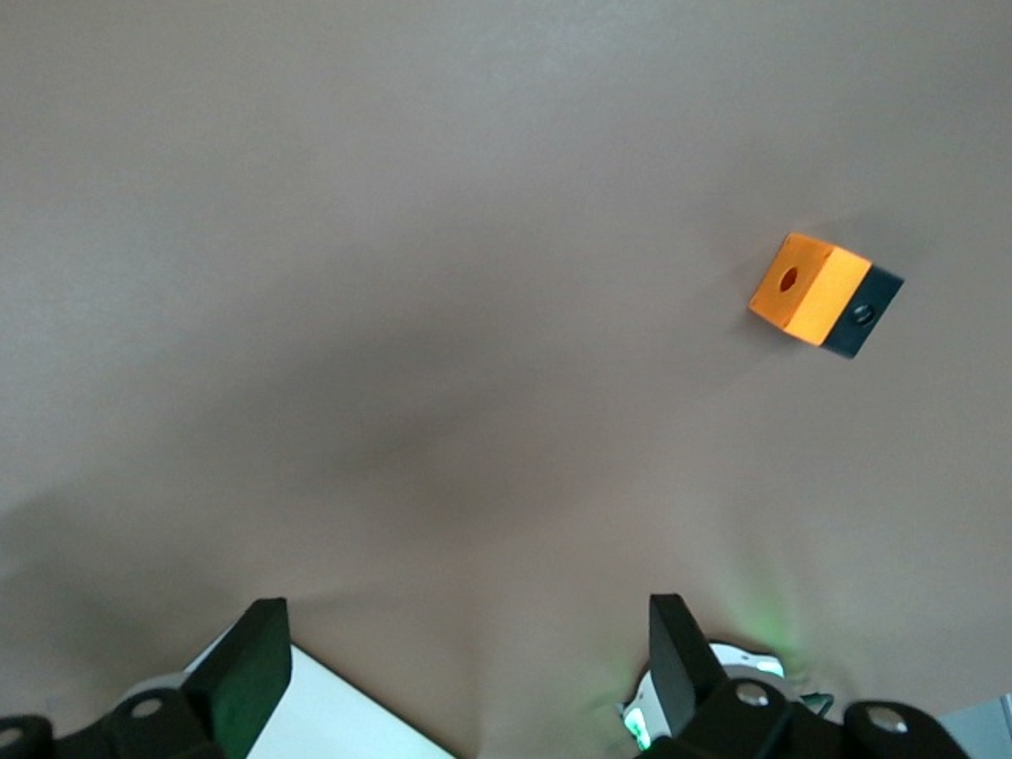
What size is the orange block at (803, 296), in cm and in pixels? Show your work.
Real size ≈ 7.0 cm
Edge pixels: (784, 331), (832, 245)
Size in pixels = √((832 − 784)² + (331 − 245)²) = 98 px
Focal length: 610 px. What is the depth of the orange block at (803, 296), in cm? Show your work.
Distance from the camera = focal length × real size / size in pixels = 610 × 7.0 / 98 = 43.6 cm
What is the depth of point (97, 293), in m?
0.51
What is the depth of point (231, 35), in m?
0.45
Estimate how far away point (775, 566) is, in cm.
64.7
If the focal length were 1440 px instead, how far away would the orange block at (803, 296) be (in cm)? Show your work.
Distance from the camera = focal length × real size / size in pixels = 1440 × 7.0 / 98 = 102.9 cm
